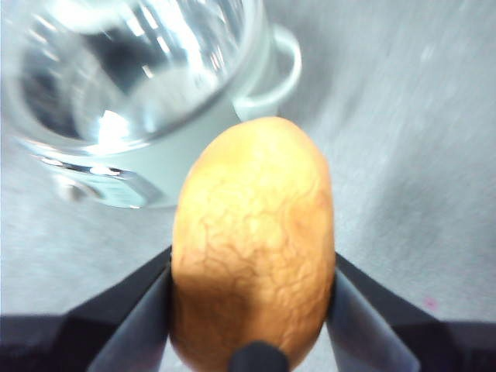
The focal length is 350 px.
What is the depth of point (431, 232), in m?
0.327
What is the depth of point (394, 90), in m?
0.390
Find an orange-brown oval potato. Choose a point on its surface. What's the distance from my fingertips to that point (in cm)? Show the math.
Where the fingertips would meet: at (253, 252), depth ~ 13.4 cm
Orange-brown oval potato: at (253, 239), depth ~ 8.7 cm
Ahead = object depth - fingertip depth = 8.7 - 13.4 = -4.7 cm
Right of the fingertips ~ 0.0 cm
Down from the fingertips ~ -1.2 cm
Distance = sqrt(ahead**2 + right**2 + down**2) = sqrt((-4.7)**2 + 0.0**2 + (-1.2)**2) = 4.9 cm
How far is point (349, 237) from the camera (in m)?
0.337
